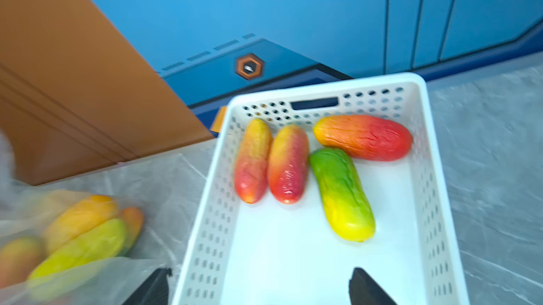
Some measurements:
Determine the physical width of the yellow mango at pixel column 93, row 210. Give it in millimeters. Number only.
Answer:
43
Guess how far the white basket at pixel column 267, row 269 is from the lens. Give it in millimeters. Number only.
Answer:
309
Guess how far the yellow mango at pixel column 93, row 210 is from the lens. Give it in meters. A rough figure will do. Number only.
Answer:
0.36
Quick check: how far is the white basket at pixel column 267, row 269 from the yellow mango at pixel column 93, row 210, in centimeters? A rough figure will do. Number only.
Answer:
27
